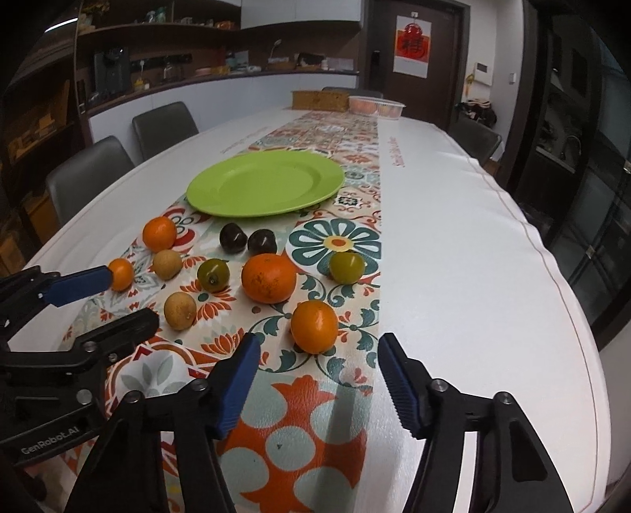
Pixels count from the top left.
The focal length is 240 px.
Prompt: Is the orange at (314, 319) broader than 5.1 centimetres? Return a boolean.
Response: False

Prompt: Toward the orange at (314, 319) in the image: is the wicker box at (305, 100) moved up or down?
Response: Down

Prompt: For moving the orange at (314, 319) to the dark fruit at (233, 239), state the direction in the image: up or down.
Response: Up

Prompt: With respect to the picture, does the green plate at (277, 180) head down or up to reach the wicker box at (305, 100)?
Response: Up

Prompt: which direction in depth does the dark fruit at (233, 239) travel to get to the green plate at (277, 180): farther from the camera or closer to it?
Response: Farther

